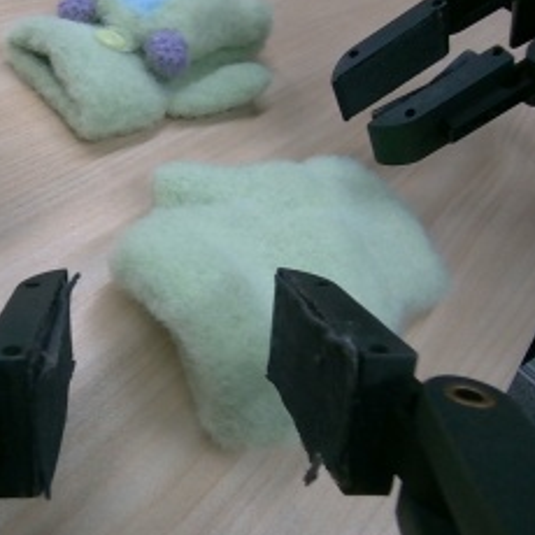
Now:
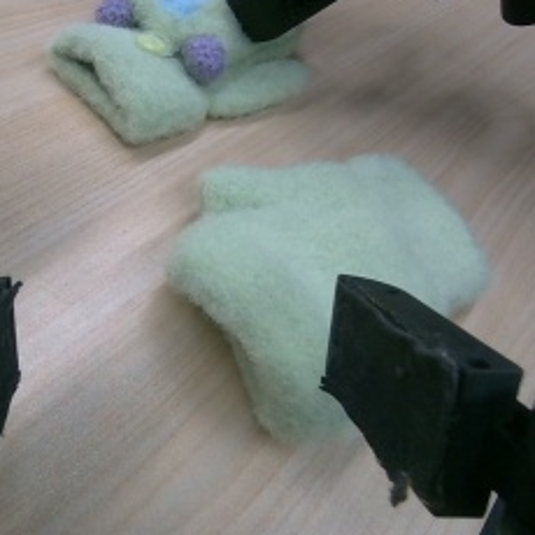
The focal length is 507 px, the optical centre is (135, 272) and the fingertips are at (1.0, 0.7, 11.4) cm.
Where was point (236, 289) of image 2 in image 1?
[177, 285]
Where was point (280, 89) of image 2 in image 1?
[242, 91]
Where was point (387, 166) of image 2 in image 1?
[345, 167]
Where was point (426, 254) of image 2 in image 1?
[381, 256]
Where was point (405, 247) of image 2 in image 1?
[359, 248]
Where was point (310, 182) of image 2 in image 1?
[265, 180]
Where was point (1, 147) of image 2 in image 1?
out of view
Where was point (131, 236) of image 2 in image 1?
[79, 232]
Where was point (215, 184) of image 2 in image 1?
[166, 179]
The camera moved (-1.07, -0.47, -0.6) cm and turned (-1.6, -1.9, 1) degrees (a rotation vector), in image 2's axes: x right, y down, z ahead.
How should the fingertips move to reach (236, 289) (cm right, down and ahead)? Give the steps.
In image 1: (177, 285)
Lens distortion: small
Without the rotation = (177, 285) rotated by (1.6, 1.9, -1) degrees = (194, 270)
Shift in x = 194 - 236 = -42 px
Pixels from centre = 194 - 135 = 59 px
Depth = (focal length * move right - pixels from centre * move ahead) / shift = (507 * (-1.07) - 59 * (-0.6)) / (-42) = (-542.49 - (-35.4)) / (-42) = -507.09 / (-42) = 12.1 cm
Right of the camera = (x - centre x) * depth / focal length = (236 - 135) * 12.1 / 507 = 2.4 cm
Down from the camera = (y - centre y) * depth / focal length = (289 - 272) * 12.1 / 507 = 0.4 cm
From the fingertips = (right, down, depth) - fingertips = (2.4, 0.4, 12.1) - (1.0, 0.7, 11.4) = (1.4, -0.3, 0.7) cm
Between the fingers? maybe
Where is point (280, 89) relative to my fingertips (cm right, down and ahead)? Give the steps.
In image 1: (242, 91)
Lens distortion: small
Without the rotation = (242, 91) rotated by (1.6, 1.9, -1) degrees = (258, 71)
Shift in x = 258 - 280 = -22 px
Pixels from centre = 258 - 135 = 123 px
Depth = (focal length * move right - pixels from centre * move ahead) / shift = (507 * (-1.07) - 123 * (-0.6)) / (-22) = (-542.49 - (-73.8)) / (-22) = -468.69 / (-22) = 21.3 cm
Right of the camera = (x - centre x) * depth / focal length = (280 - 135) * 21.3 / 507 = 6.1 cm
Down from the camera = (y - centre y) * depth / focal length = (89 - 272) * 21.3 / 507 = -7.7 cm
From the fingertips = (right, down, depth) - fingertips = (6.1, -7.7, 21.3) - (1.0, 0.7, 11.4) = (5.1, -8.4, 9.9) cm
Between the fingers? no
